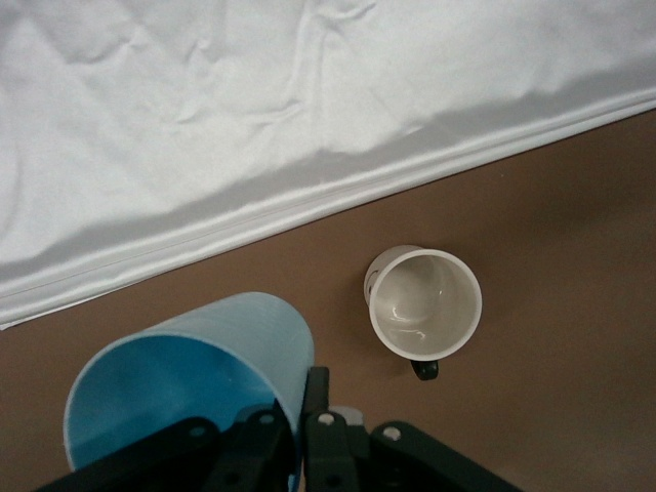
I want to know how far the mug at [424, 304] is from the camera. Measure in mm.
I'd estimate 411 millimeters.
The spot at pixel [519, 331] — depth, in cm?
Roughly 41.9 centimeters from the viewpoint.
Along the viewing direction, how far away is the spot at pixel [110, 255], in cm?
I'd say 39.5 centimeters.
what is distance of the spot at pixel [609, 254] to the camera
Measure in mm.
412 millimeters from the camera.
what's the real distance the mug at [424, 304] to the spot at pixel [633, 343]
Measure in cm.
Just about 23.3 centimeters.
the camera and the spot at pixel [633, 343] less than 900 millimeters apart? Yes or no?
Yes
